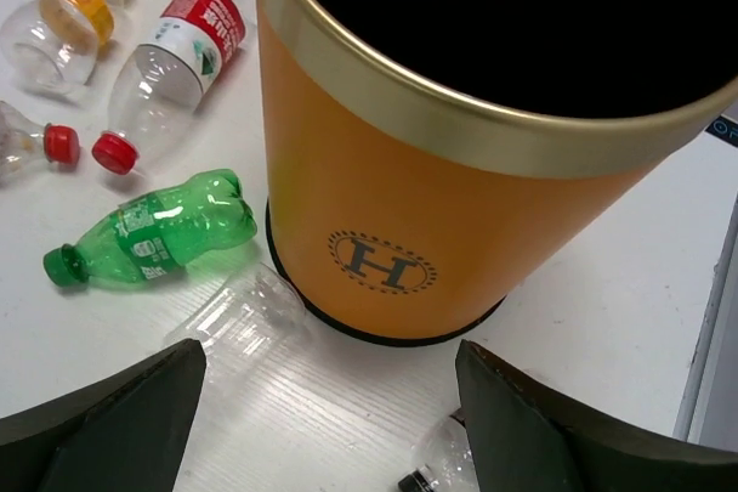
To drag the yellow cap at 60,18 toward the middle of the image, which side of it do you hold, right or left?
right
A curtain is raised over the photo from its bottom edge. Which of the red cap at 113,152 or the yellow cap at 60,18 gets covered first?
the red cap
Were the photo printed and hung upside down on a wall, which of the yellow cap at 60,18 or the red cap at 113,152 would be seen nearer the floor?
the yellow cap
